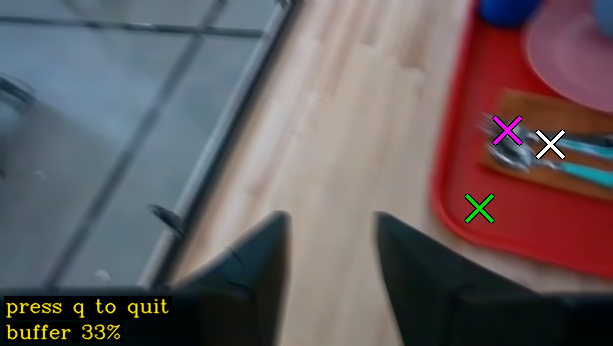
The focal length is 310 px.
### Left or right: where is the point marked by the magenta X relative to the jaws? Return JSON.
{"value": "right"}

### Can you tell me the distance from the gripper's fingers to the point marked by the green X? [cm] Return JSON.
{"value_cm": 34.5}

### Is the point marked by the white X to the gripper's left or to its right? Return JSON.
{"value": "right"}

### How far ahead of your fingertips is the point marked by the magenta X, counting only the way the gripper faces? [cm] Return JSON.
{"value_cm": 30.6}

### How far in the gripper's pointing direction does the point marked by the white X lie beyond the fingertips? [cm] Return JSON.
{"value_cm": 28.1}

